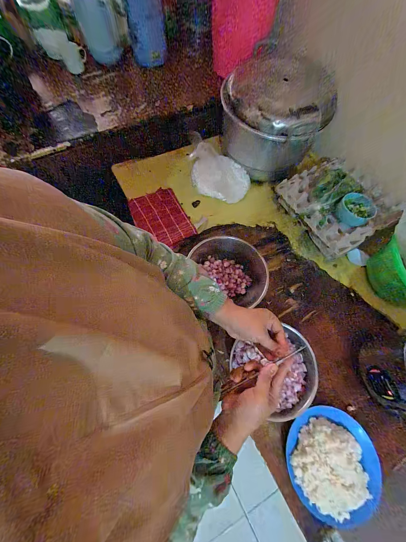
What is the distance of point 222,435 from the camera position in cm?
30.3

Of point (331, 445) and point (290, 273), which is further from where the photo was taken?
point (290, 273)

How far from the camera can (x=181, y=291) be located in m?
0.363

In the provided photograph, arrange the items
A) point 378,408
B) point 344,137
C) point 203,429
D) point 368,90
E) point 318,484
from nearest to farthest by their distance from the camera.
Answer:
point 203,429, point 318,484, point 378,408, point 368,90, point 344,137

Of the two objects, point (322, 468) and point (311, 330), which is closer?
point (322, 468)

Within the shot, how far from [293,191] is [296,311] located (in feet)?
1.382

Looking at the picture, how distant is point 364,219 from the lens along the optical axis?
2.006 feet

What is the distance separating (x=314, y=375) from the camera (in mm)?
523

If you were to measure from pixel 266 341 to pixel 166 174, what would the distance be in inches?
26.94

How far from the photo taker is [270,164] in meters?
0.746

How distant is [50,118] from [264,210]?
822mm

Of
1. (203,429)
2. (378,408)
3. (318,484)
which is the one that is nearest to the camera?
(203,429)

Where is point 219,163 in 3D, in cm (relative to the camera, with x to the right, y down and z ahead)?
(6.0, -39.3, 74.3)

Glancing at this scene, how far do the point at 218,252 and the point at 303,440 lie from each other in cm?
52.1

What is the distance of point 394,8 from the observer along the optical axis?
44.1 centimetres

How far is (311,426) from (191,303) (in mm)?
447

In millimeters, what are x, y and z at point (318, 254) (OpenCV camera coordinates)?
(417, -59, 727)

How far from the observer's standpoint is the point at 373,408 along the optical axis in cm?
50.8

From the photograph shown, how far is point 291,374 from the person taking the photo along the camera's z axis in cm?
51.3

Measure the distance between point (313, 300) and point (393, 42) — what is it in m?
0.691

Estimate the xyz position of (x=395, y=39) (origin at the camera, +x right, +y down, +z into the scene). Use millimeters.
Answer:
(471, -566, 495)

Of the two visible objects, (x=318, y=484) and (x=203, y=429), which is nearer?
(x=203, y=429)

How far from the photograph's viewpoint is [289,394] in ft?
1.649
